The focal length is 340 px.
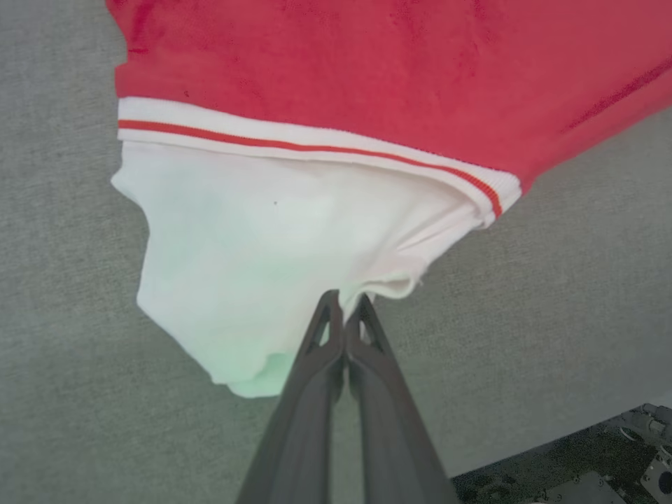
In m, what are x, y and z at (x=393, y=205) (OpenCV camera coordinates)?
(0.025, -0.020, 0.149)

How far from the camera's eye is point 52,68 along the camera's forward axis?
0.511ft

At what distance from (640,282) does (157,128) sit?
0.254 metres

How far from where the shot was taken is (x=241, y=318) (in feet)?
0.478

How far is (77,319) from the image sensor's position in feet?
0.470

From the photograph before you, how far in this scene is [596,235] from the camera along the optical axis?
17.3 centimetres

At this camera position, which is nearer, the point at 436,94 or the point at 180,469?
the point at 180,469

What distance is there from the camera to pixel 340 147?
0.521ft

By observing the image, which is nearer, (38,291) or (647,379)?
(38,291)

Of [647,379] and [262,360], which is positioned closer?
[262,360]

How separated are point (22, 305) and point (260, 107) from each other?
13.1 centimetres

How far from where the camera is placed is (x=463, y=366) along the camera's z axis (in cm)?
16.1

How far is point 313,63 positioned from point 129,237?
0.374 feet

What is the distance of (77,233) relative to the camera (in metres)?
0.146

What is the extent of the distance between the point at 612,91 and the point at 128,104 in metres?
0.242

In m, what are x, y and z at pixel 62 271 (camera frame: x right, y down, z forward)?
(-0.114, 0.008, 0.144)

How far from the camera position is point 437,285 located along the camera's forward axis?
6.29 inches

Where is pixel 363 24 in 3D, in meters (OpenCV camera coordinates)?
(0.013, -0.110, 0.168)

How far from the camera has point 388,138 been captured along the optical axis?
0.164 metres

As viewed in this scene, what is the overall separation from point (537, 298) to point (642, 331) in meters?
0.068

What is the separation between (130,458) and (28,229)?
4.15 inches
